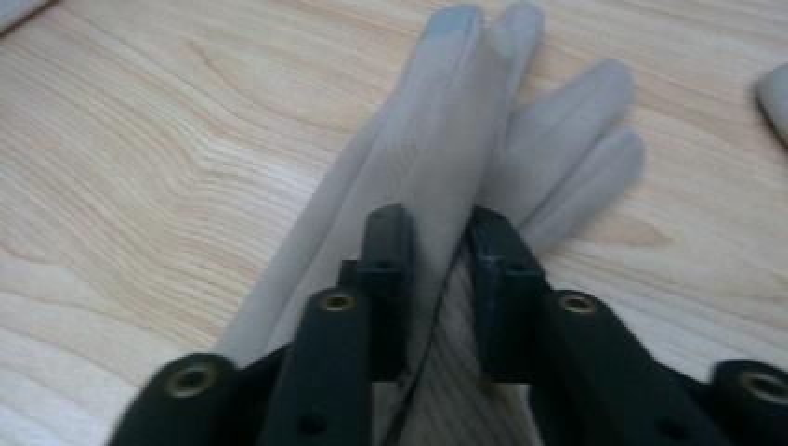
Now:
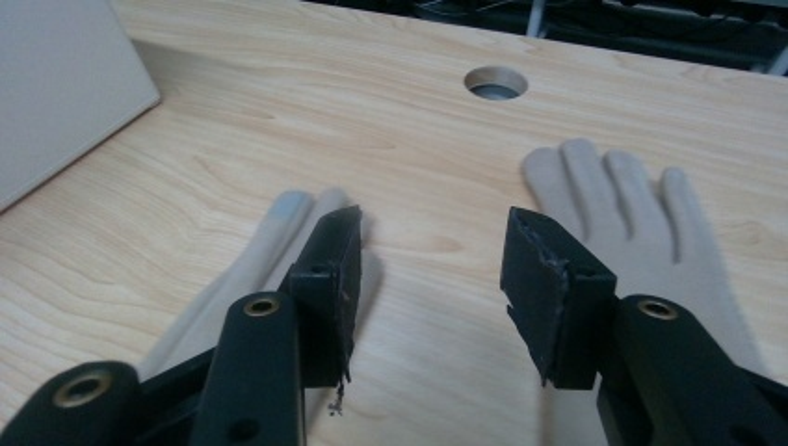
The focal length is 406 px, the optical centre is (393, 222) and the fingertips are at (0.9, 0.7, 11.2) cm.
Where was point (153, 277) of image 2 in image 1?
[116, 256]
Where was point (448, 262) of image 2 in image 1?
[646, 268]
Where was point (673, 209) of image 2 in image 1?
out of view
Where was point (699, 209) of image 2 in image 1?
out of view
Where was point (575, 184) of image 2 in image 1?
out of view
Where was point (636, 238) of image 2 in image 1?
out of view
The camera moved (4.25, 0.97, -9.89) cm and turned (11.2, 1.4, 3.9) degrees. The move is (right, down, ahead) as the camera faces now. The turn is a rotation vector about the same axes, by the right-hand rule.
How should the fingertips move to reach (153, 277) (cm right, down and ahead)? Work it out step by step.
Match in image 1: (116, 256)
Lens distortion: small
Without the rotation = (116, 256) rotated by (-11.2, -1.4, -3.9) degrees = (95, 360)
Disparity in y = 360 − 277 = 83 px
Pixels from centre = 360 − 222 = 138 px
Depth = (focal length × move down − pixels from centre × move ahead) / disparity = (406 × 0.97 − 138 × (-9.89)) / 83 = (393.82 − (-1364.82)) / 83 = 1758.64 / 83 = 21.2 cm
Right of the camera = (x − centre x) × depth / focal length = (153 − 393) × 21.2 / 406 = -12.5 cm
Down from the camera = (y − centre y) × depth / focal length = (277 − 222) × 21.2 / 406 = 2.9 cm
From the fingertips = (right, down, depth) − fingertips = (-12.5, 2.9, 21.2) − (0.9, 0.7, 11.2) = (-13.4, 2.2, 10.0) cm
Between the fingers? no
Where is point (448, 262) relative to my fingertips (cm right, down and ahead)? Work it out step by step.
Match in image 1: (646, 268)
Lens distortion: small
Without the rotation = (646, 268) rotated by (-11.2, -1.4, -3.9) degrees = (647, 332)
Disparity in x = 647 − 448 = 199 px
Pixels from centre = 647 − 393 = 254 px
Depth = (focal length × move right − pixels from centre × move ahead) / disparity = (406 × 4.25 − 254 × (-9.89)) / 199 = (1725.5 − (-2512.06)) / 199 = 4237.56 / 199 = 21.3 cm
Right of the camera = (x − centre x) × depth / focal length = (448 − 393) × 21.3 / 406 = 2.9 cm
Down from the camera = (y − centre y) × depth / focal length = (262 − 222) × 21.3 / 406 = 2.1 cm
From the fingertips = (right, down, depth) − fingertips = (2.9, 2.1, 21.3) − (0.9, 0.7, 11.2) = (2.0, 1.4, 10.1) cm
Between the fingers? no
